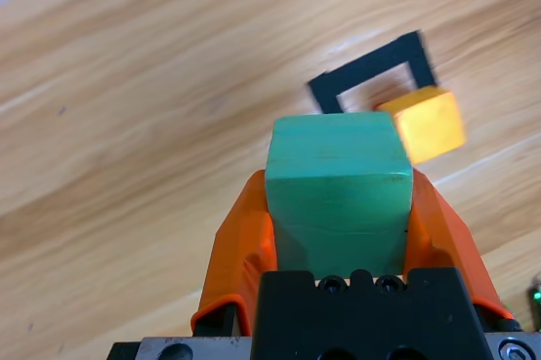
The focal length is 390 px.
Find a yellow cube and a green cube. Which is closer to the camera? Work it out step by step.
Yellow cube: at (424, 123), depth ≈ 25.2 cm
Green cube: at (338, 185), depth ≈ 11.8 cm
Comparison: 11.8 < 25.2
Closer to the camera: green cube
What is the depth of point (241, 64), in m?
0.310
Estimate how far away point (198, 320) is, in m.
0.089
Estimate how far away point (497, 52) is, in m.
0.323
